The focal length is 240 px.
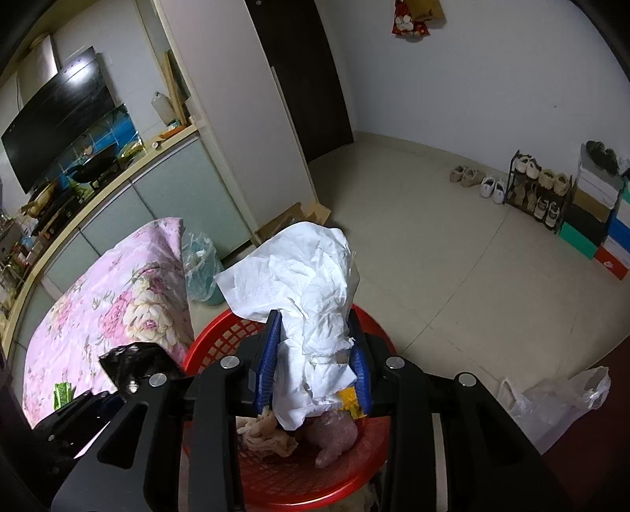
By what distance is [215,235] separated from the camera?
1218 millimetres

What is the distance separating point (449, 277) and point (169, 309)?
98.8cm

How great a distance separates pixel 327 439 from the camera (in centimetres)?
22.3

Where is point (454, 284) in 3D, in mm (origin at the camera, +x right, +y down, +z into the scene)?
(586, 105, 877)

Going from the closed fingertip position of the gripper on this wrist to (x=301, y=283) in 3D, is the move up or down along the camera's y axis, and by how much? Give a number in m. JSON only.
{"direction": "up", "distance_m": 0.025}

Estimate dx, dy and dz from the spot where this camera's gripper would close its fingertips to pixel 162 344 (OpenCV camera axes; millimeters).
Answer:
(-173, 61, 97)

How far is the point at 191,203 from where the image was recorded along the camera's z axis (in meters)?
1.053

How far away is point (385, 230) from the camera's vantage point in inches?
46.68

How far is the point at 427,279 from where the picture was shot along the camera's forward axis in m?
0.932

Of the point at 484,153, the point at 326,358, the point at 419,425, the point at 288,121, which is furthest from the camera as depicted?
the point at 484,153

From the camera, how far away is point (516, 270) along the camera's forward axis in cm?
80.1

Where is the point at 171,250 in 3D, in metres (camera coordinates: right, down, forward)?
(-0.277, -0.017, 0.416)

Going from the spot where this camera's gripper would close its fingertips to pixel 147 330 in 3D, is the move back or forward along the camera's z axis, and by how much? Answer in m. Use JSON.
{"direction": "forward", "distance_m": 0.102}

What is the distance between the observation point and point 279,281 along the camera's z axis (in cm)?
11.9

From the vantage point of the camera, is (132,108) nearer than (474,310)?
No

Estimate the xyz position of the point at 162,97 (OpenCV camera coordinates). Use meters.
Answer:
(-0.896, -0.959, 0.995)

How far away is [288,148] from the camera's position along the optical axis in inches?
36.59

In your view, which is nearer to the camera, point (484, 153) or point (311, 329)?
point (311, 329)

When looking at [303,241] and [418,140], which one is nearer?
[303,241]

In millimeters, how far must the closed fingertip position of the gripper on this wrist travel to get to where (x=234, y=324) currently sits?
137

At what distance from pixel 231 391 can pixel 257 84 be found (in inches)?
37.73

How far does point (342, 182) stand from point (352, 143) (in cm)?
77.6

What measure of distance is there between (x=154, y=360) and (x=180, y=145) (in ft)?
3.539

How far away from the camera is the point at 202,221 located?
1133 millimetres

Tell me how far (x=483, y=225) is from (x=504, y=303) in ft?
1.526

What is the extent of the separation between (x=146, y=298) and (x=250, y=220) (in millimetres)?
878

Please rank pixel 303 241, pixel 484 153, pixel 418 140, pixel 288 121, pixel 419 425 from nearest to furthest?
pixel 419 425 → pixel 303 241 → pixel 288 121 → pixel 484 153 → pixel 418 140
